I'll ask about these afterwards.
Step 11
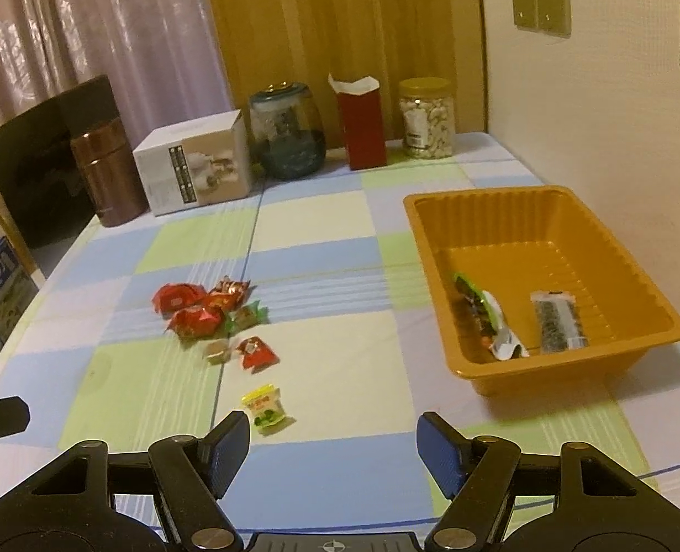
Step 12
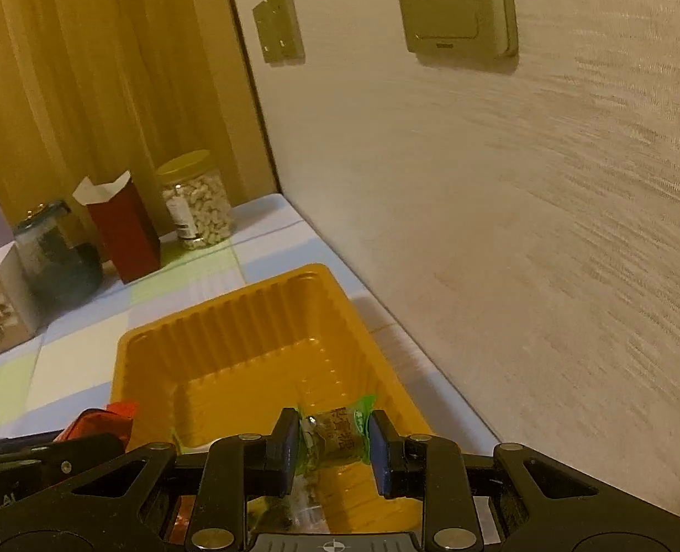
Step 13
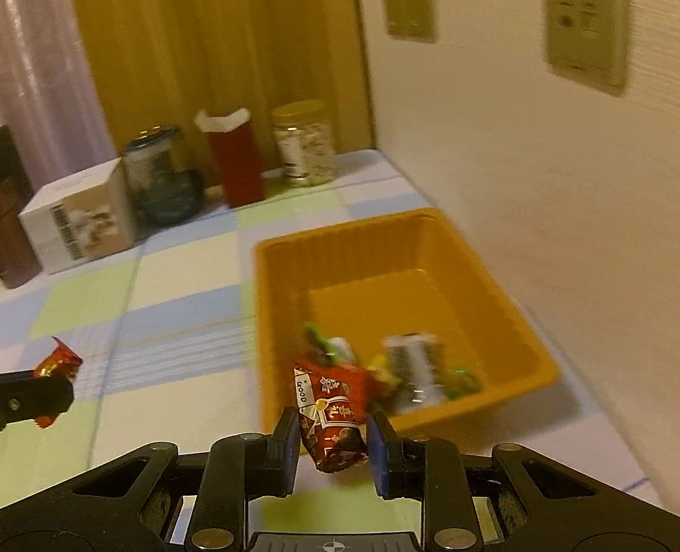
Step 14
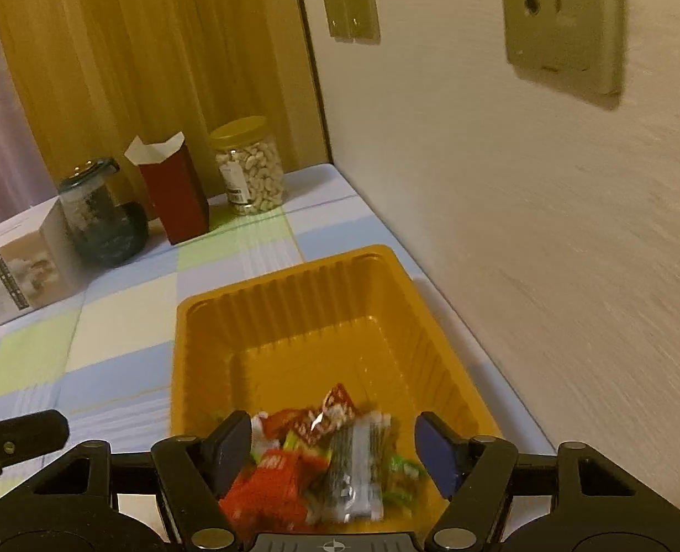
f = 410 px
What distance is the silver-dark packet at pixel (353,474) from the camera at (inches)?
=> 10.4 inches
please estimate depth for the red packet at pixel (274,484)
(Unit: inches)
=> 9.2 inches
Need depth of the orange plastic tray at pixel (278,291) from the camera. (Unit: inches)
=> 15.7 inches
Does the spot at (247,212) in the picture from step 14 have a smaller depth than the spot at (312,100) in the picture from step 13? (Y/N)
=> Y
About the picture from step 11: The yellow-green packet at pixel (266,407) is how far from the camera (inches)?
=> 13.1 inches
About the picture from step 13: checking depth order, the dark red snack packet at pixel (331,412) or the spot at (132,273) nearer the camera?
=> the dark red snack packet at pixel (331,412)
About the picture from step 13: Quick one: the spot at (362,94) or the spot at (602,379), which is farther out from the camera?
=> the spot at (362,94)
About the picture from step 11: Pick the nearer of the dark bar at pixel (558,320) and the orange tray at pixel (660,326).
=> the orange tray
